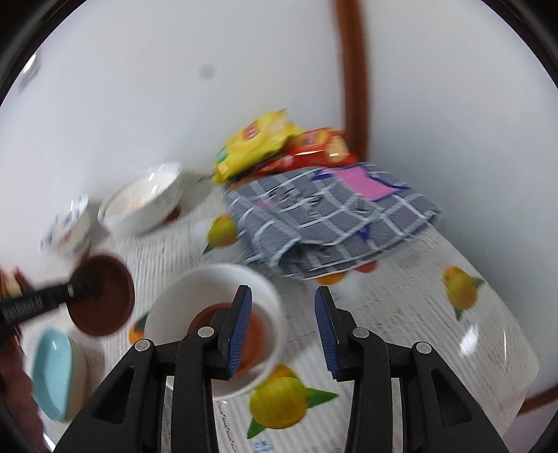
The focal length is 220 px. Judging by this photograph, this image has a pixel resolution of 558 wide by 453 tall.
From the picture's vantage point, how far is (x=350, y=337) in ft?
0.239

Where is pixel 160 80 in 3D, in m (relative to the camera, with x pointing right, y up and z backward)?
(-0.258, 0.330, -0.305)

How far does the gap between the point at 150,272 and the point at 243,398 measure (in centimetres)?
22.0

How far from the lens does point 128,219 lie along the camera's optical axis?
0.279m

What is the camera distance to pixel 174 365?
0.063 m

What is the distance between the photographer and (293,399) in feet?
0.487

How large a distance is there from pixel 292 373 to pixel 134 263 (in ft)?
0.938

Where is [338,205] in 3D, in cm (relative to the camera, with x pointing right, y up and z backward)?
(7.6, 4.5, -29.0)

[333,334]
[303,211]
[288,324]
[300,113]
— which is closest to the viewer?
[333,334]

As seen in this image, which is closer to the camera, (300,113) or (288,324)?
(288,324)

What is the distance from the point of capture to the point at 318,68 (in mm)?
405

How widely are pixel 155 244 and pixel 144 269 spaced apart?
5.1 cm

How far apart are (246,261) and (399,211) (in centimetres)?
20.8

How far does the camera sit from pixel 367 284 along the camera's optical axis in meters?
0.227

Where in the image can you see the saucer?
(258, 335)

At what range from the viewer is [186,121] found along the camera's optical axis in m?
0.389

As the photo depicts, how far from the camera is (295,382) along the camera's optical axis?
6.33 inches

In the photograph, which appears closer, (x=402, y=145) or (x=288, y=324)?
(x=288, y=324)
